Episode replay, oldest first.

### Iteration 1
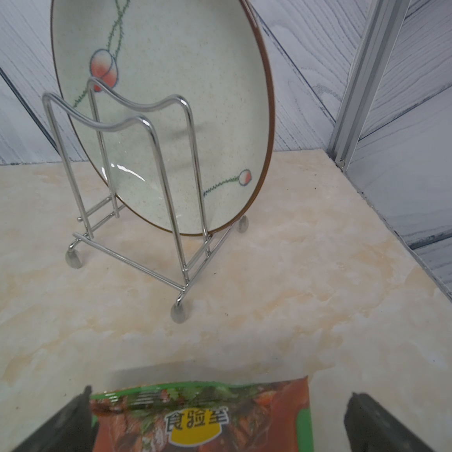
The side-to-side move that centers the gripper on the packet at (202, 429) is 1.1 cm to the left.

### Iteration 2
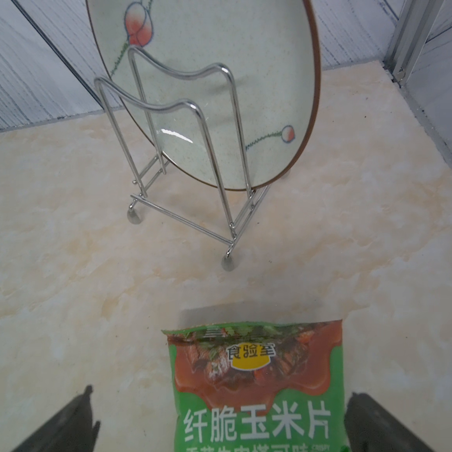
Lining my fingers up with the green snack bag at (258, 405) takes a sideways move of 2.0 cm to the right.
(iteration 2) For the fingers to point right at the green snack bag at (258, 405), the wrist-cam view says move down.
